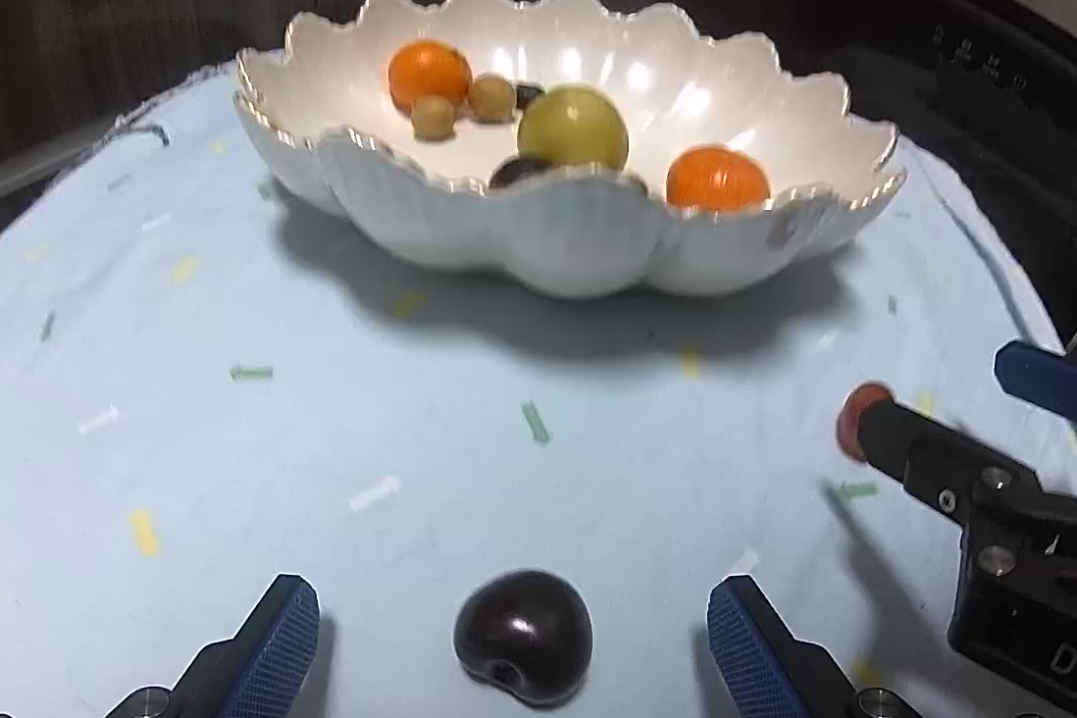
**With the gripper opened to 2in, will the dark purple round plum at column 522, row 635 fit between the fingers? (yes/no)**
yes

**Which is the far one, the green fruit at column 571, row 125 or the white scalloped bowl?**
the green fruit

